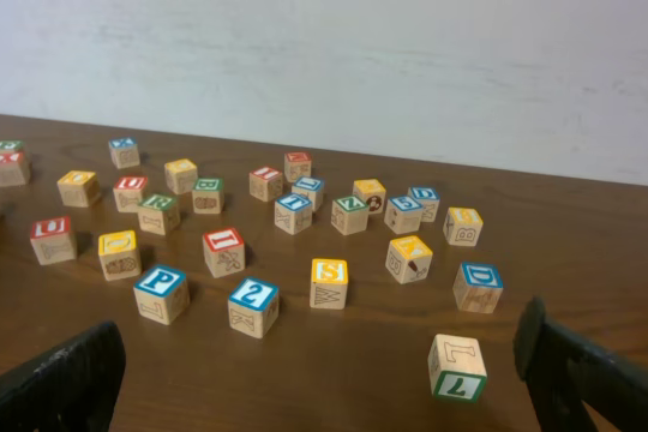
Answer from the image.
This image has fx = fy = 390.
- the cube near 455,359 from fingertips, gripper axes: right: 0.092 m, then down: 0.125 m, then forward: 0.125 m
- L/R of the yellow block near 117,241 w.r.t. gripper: left
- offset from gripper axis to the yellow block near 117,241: left: 0.177 m, then down: 0.092 m
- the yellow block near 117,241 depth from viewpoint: 0.340 m
